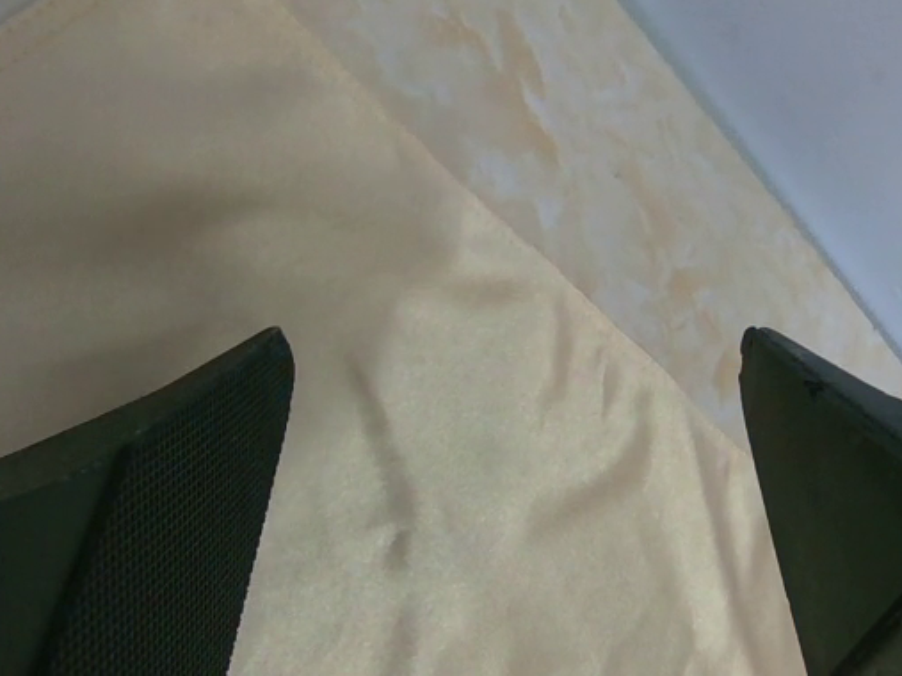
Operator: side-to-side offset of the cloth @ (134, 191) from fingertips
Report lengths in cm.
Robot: The sideways correction needed to align the end effector with the cloth is 7.7 centimeters left.
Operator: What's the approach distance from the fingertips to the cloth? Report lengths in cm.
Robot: In the pointing direction, the distance still to close between the jaws and the cloth is 2.6 centimeters.
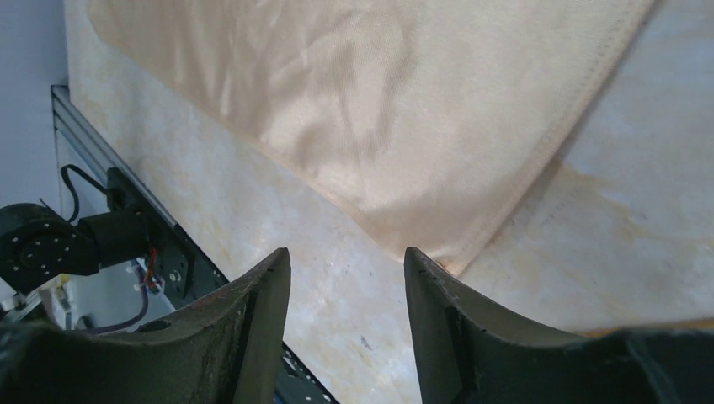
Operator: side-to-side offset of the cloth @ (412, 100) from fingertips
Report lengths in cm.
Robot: The sideways correction needed to align the end effector with the cloth is 3.5 centimeters right.
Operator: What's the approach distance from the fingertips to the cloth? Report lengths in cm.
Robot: In the pointing direction, the distance still to close between the jaws and the cloth is 9.5 centimeters.
